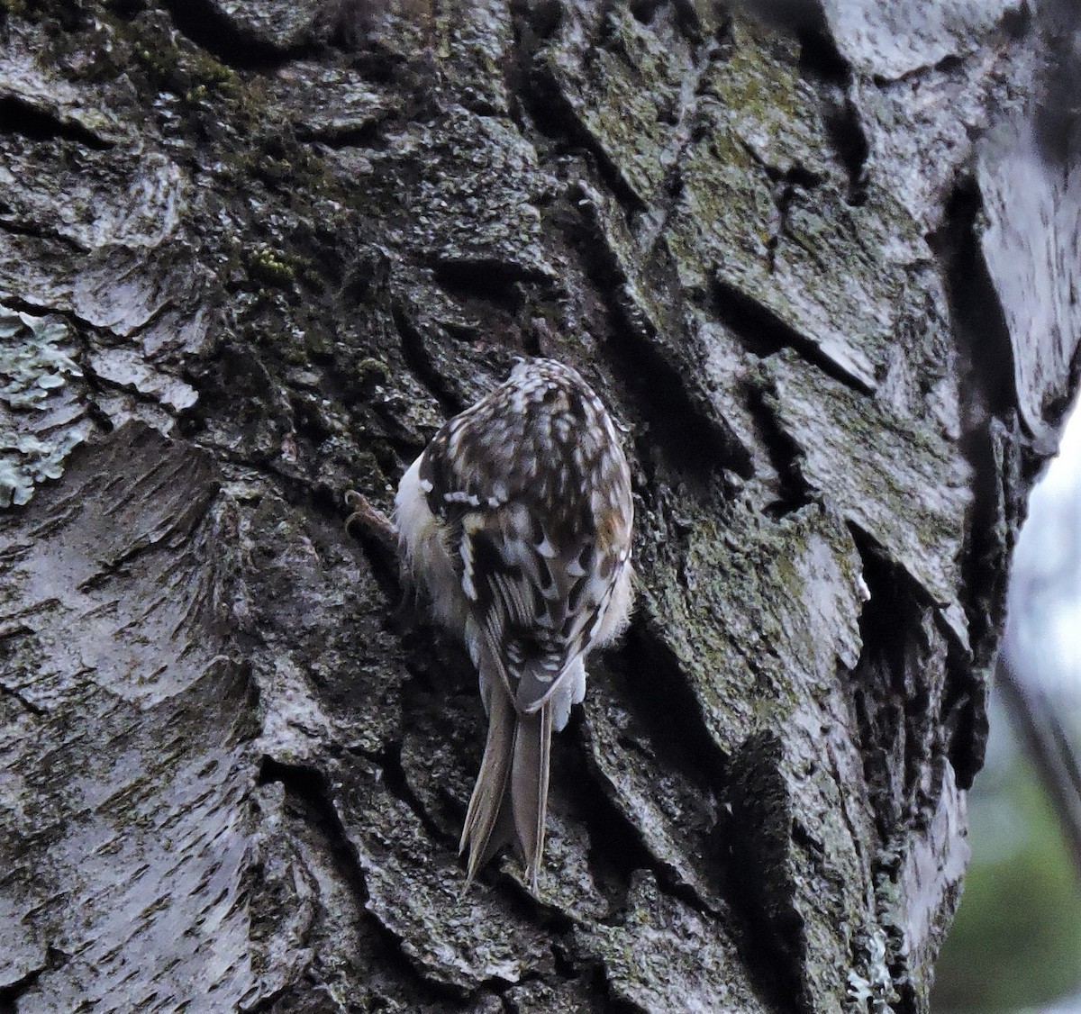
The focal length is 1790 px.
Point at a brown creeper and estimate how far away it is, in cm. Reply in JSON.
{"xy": [520, 575], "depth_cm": 37.5}
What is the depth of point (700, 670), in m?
0.34
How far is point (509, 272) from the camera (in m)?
0.37
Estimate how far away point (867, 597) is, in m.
0.38
